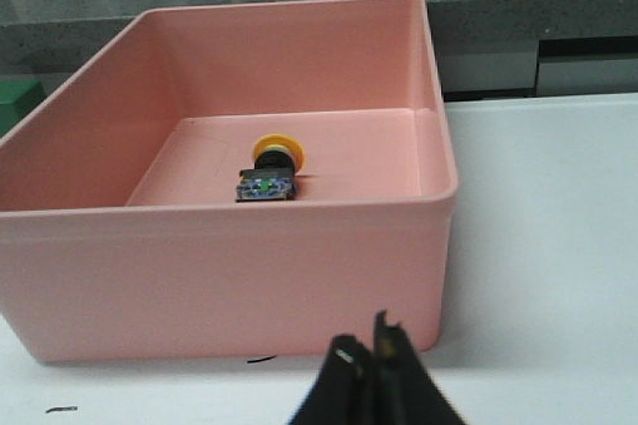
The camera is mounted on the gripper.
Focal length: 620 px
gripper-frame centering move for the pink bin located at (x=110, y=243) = 11.6 centimetres to the left and 4.1 centimetres down
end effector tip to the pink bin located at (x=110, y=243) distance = 19.9 centimetres
